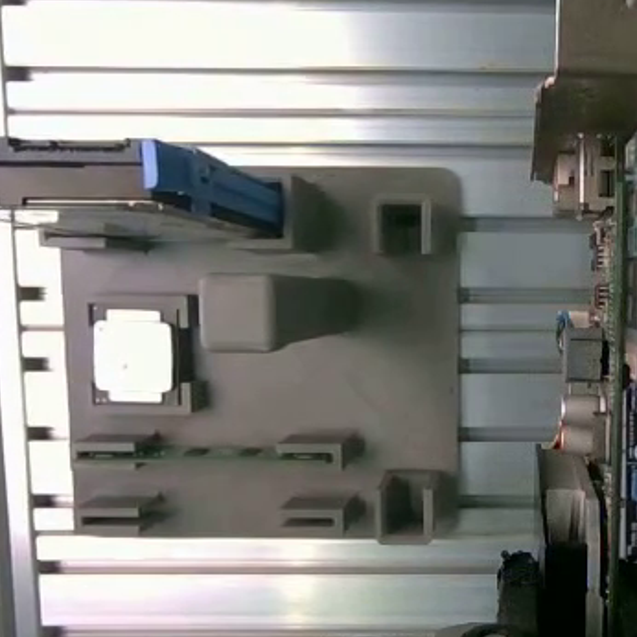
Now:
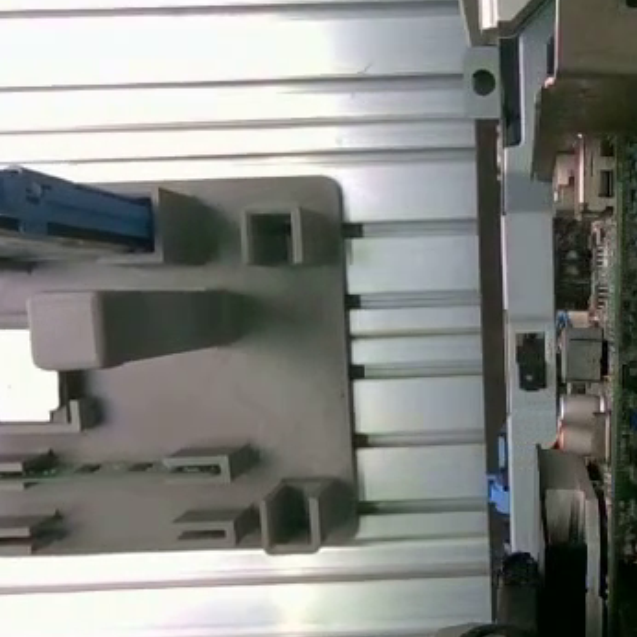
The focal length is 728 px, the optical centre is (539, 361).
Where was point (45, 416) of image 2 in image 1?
[156, 398]
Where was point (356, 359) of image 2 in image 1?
[465, 353]
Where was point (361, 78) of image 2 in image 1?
[486, 73]
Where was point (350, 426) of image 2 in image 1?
[457, 419]
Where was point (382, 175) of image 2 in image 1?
[497, 170]
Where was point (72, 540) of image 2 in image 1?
[175, 522]
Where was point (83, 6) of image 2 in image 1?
out of view
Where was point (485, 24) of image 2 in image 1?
out of view
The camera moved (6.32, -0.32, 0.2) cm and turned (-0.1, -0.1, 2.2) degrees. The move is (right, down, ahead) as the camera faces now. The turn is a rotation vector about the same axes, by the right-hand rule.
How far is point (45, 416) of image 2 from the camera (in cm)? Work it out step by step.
In image 1: (156, 398)
Lens distortion: too large to triangulate
Depth ≈ 39.1 cm
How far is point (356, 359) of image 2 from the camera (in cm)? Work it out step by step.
In image 1: (465, 353)
Lens distortion: small
Corrected for the turn = (465, 353) rotated by (0.1, 0.1, -2.2) degrees = (466, 355)
Parallax in x = 466 - 356 = 110 px
Pixels from centre = 466 - 539 = -73 px
Depth = (focal length · move right - pixels from centre · move ahead) / parallax = (728 · 6.32 - (-73) · 0.2) / 110 = (4600.96 - (-14.6)) / 110 = 4615.56 / 110 = 42.0 cm
